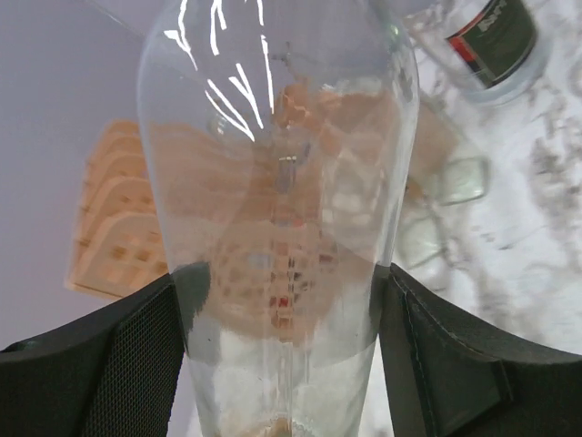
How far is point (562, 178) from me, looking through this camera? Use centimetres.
About 33.2 centimetres.
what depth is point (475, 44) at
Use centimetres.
It's about 34.6 centimetres away.
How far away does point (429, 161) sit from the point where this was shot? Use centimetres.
That's 42.7 centimetres.
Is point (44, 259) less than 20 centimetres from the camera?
No.
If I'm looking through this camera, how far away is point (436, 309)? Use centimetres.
9.6 centimetres.
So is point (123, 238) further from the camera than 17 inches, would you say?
No.
